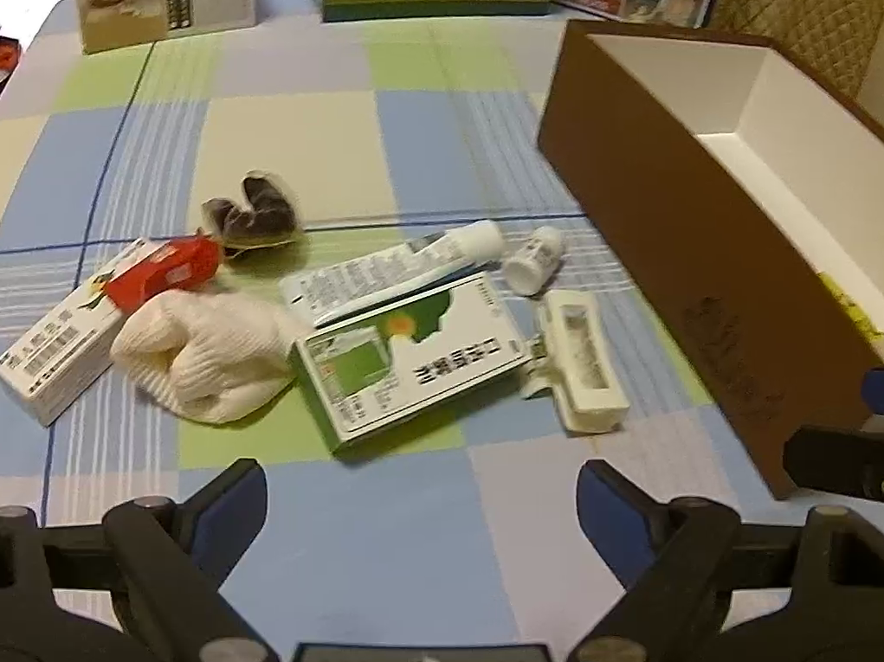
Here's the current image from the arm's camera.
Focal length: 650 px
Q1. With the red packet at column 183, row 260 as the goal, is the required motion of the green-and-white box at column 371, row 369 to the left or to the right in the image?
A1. left

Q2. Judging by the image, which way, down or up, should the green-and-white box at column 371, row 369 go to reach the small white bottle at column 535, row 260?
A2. up

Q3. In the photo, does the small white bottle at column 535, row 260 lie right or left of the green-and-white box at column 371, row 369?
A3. right

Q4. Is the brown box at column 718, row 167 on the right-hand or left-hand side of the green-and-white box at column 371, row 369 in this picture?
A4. right

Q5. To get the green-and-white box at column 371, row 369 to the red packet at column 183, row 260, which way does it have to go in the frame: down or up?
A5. up

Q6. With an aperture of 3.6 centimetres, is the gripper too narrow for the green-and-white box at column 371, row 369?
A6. yes

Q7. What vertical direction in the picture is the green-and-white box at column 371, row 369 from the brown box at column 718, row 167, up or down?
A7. down

